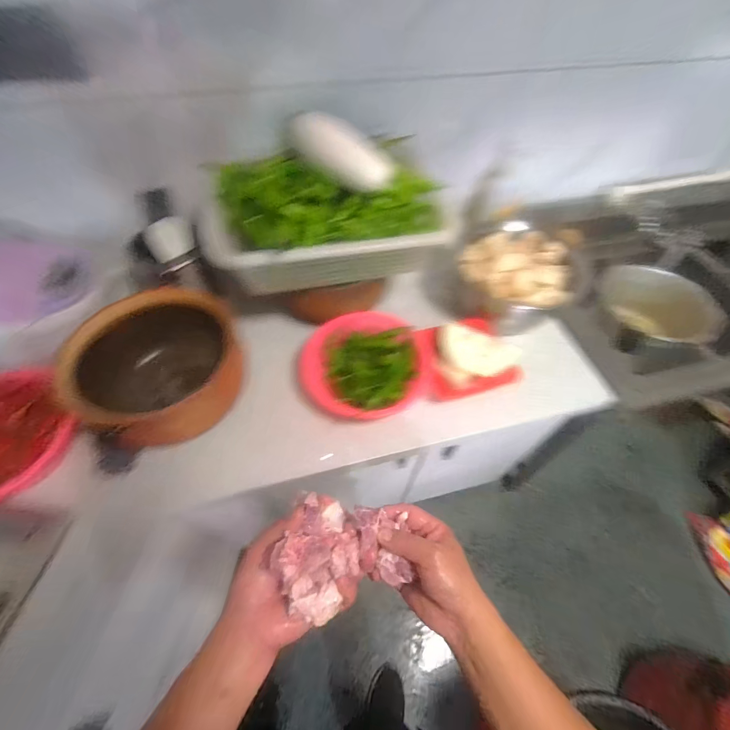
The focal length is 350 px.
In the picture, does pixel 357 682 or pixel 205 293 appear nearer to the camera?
pixel 205 293

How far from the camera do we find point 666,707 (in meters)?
0.964

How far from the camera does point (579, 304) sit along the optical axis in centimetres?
101.1

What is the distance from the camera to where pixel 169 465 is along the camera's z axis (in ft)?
2.116

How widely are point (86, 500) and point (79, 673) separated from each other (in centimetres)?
25.1

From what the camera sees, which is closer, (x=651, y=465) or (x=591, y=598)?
(x=591, y=598)

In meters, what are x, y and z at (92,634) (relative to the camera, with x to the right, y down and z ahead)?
(-0.422, 0.418, 0.542)

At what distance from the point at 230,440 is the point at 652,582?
1792 mm

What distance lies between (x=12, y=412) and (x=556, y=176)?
1460 millimetres

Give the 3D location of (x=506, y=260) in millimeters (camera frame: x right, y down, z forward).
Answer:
(343, -252, 849)

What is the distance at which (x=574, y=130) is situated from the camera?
100.4 cm

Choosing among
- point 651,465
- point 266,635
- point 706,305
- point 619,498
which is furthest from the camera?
point 651,465

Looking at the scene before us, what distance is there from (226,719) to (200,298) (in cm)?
75.1

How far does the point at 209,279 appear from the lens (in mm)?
839

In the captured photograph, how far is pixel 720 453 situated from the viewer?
1.579 metres

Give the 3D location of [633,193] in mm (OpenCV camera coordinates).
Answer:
(795, -509, 1038)

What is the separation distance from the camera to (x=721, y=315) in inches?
41.68

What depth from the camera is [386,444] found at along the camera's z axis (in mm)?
757

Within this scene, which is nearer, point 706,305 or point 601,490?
point 706,305

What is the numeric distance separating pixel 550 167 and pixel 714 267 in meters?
0.576

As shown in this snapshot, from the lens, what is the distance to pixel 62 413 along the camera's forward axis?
59.2 centimetres

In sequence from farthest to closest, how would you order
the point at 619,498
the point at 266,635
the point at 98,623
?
the point at 619,498 > the point at 98,623 > the point at 266,635

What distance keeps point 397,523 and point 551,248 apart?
0.742 meters
